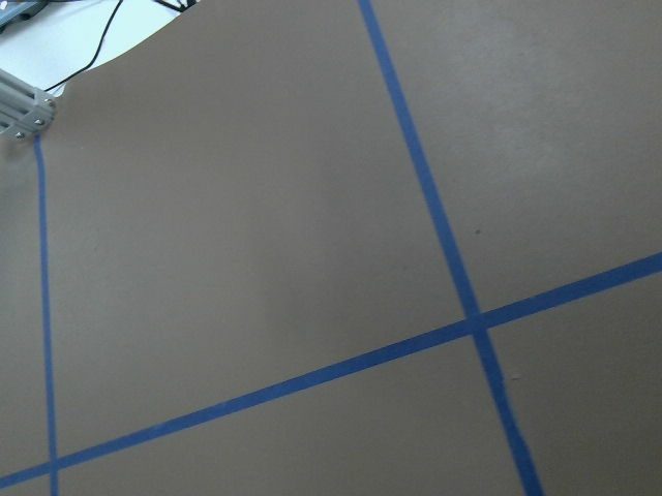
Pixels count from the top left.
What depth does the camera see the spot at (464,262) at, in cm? Approximately 31.9 centimeters.
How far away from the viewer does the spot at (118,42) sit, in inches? Roughly 28.2 inches.
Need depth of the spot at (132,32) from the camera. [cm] That's 70.8 centimeters.
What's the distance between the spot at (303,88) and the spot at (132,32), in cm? They're about 44.1 centimeters apart.
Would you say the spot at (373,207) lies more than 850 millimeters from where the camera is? no
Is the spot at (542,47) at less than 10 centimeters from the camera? no
